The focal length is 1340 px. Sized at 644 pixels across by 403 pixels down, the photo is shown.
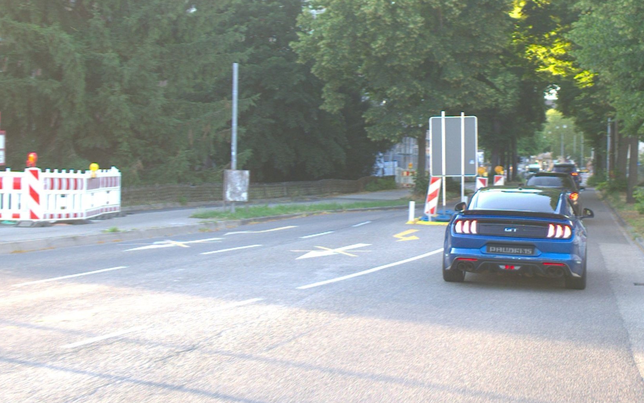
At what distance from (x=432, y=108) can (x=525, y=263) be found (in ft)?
120

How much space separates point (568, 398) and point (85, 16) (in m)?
36.4

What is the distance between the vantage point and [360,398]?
9.02m

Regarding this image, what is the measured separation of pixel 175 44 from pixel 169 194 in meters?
9.09

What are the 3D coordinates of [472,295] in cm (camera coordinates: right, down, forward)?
(188, 117, 1687)

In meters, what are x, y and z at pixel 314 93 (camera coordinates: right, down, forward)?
(-0.37, -5.07, 63.21)

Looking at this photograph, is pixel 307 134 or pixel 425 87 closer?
pixel 425 87

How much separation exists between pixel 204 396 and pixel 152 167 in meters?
35.1

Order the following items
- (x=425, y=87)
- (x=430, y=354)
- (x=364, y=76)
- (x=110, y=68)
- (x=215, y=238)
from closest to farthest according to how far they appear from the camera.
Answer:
(x=430, y=354)
(x=215, y=238)
(x=110, y=68)
(x=425, y=87)
(x=364, y=76)

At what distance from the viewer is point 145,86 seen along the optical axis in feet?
139

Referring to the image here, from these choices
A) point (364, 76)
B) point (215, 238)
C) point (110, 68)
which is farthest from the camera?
point (364, 76)

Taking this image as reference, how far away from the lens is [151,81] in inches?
1656

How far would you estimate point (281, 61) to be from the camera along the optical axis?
207 feet

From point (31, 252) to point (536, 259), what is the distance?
882 centimetres

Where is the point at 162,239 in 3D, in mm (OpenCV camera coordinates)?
(-3033, 710, 25575)

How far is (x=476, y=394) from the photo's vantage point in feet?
30.8

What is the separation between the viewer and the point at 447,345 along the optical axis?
1186cm

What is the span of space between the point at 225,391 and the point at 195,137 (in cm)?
3443

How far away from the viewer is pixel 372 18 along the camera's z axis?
52553 mm

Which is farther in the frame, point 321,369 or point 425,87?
point 425,87

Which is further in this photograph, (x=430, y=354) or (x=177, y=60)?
(x=177, y=60)

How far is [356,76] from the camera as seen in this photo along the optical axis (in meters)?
65.6

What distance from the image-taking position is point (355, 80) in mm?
65626
